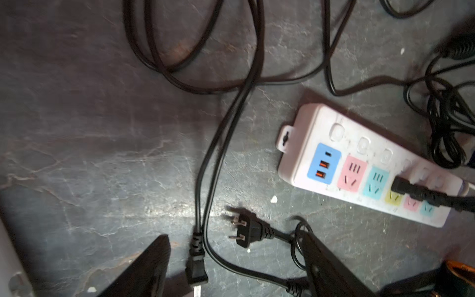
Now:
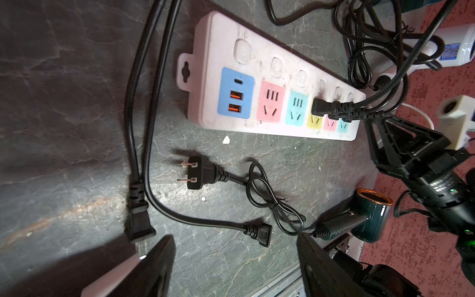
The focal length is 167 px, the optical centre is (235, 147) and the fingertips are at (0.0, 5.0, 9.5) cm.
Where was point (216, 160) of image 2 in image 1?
[263, 217]
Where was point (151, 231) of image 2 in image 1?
[205, 278]
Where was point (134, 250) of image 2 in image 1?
[190, 289]
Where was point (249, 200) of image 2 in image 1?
[293, 260]
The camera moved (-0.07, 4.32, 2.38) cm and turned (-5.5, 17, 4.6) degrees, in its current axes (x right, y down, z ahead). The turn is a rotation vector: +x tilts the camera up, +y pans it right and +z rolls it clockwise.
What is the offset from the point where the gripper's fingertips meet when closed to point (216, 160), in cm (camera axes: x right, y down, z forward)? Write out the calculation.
In image 1: (263, 217)
Lens distortion: small, but non-square pixels can throw off triangulation
Estimated depth ≈ 17.8 cm
Right of the camera = (x − centre x) × depth ÷ focal length = (216 − 235) × 17.8 ÷ 167 = -2.0 cm
Down from the camera = (y − centre y) × depth ÷ focal length = (160 − 147) × 17.8 ÷ 167 = 1.4 cm
From the fingertips = (right, down, depth) − fingertips = (-2.0, 1.4, 17.8) − (0.0, 5.0, 9.5) = (-2.0, -3.6, 8.3) cm
Between the fingers? no
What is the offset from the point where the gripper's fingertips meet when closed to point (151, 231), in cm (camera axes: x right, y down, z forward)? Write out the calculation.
In image 1: (205, 278)
Lens distortion: small, but non-square pixels can throw off triangulation
Estimated depth ≈ 12.9 cm
Right of the camera ≈ -6.5 cm
Down from the camera ≈ 6.1 cm
From the fingertips = (right, down, depth) − fingertips = (-6.5, 6.1, 12.9) − (0.0, 5.0, 9.5) = (-6.5, 1.1, 3.4) cm
Between the fingers? no
